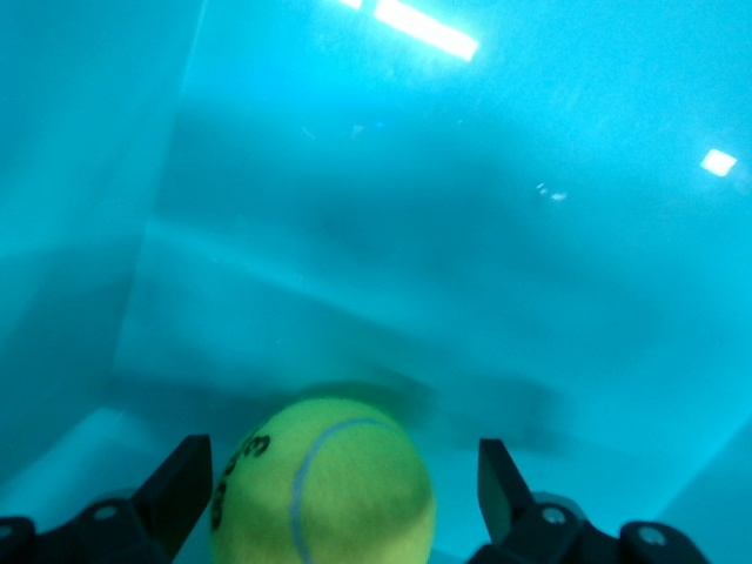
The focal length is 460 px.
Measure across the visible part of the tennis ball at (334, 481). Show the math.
Actual span: about 6.4 cm
Opposite edges: (220, 481), (429, 481)
Apparent span = 429 - 220 = 209 px
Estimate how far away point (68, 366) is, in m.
0.13
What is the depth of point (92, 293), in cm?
12.9
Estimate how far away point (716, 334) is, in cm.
15.1
